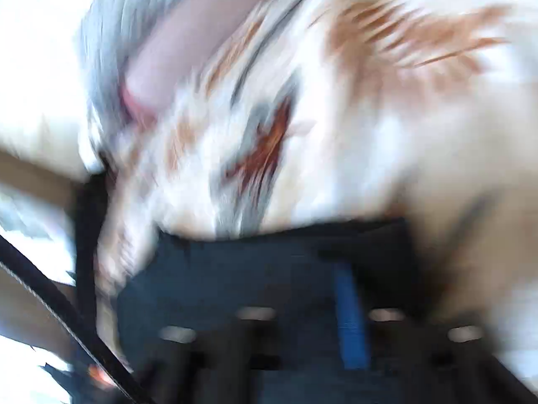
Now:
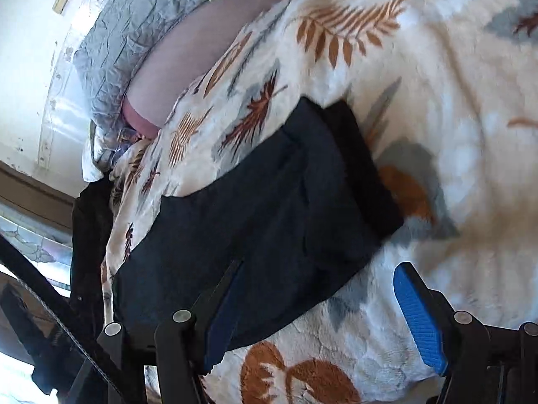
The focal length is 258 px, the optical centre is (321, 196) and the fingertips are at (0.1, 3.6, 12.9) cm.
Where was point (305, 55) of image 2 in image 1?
[340, 79]
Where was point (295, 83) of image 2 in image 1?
[325, 130]
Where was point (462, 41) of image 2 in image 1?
out of view
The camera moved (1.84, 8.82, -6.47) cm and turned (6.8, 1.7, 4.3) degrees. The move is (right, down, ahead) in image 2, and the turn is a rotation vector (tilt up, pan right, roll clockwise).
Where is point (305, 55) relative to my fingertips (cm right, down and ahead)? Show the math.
Match in image 1: (340, 79)
Lens distortion: too large to triangulate
Depth ≈ 23.8 cm
Right of the camera ≈ -1.6 cm
Down from the camera ≈ -14.6 cm
Offset = (right, down, depth) − fingertips = (-1.6, -14.6, 23.8) − (0.1, 3.6, 12.9) = (-1.7, -18.2, 10.9) cm
Between the fingers? no
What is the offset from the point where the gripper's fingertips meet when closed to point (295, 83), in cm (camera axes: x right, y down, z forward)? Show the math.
Match in image 1: (325, 130)
Lens distortion: too large to triangulate
Depth ≈ 23.7 cm
Right of the camera ≈ -2.5 cm
Down from the camera ≈ -11.1 cm
Offset = (right, down, depth) − fingertips = (-2.5, -11.1, 23.7) − (0.1, 3.6, 12.9) = (-2.6, -14.7, 10.8) cm
Between the fingers? no
